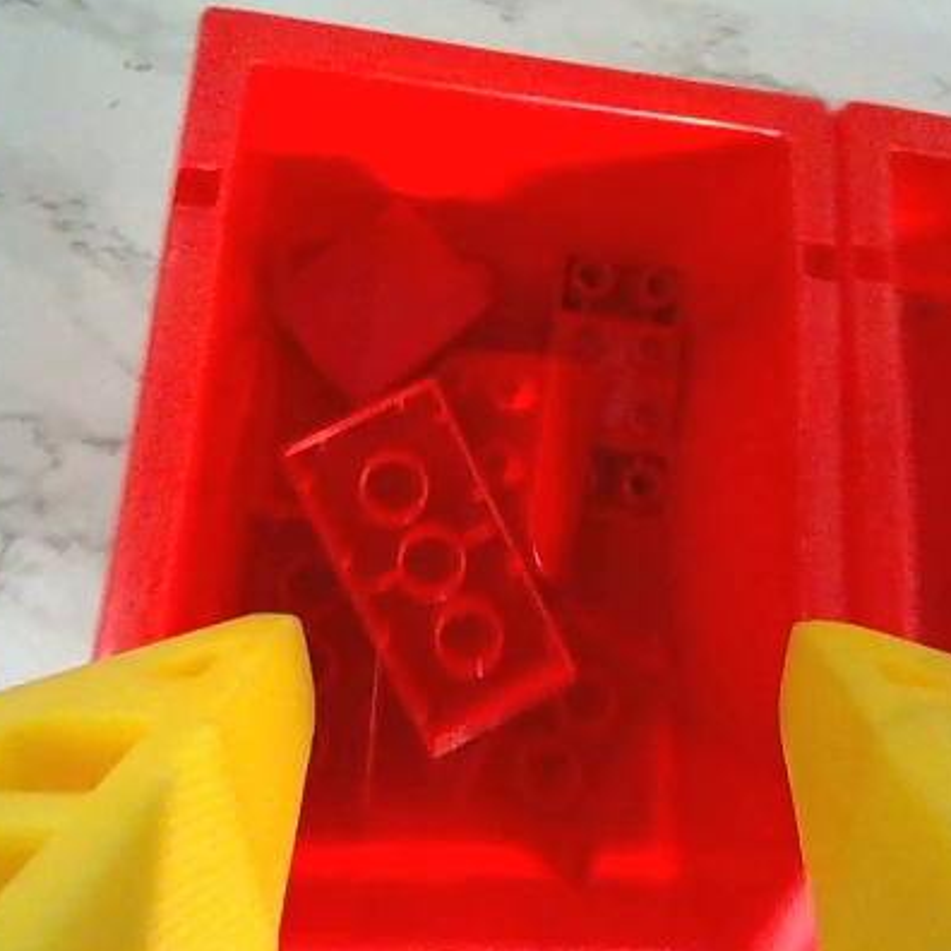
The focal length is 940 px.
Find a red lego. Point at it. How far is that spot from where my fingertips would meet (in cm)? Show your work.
Where the fingertips would meet: at (549, 668), depth: about 9.5 cm
Red lego: at (428, 560), depth: about 18.1 cm
Forward = object depth - fingertip depth = 18.1 - 9.5 = 8.6 cm
Right of the fingertips: about -2.2 cm
Down from the fingertips: about 0.6 cm
Straight-line distance = sqrt(forward^2 + right^2 + down^2) = sqrt(8.6^2 + (-2.2)^2 + 0.6^2) = 8.9 cm
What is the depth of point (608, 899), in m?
0.182
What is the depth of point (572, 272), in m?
0.223
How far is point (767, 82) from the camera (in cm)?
27.8
